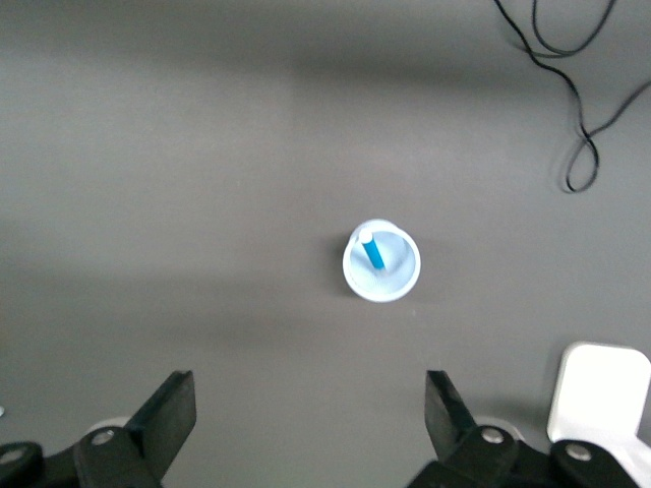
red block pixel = not in the image
the blue marker distance to camera (m) = 0.475
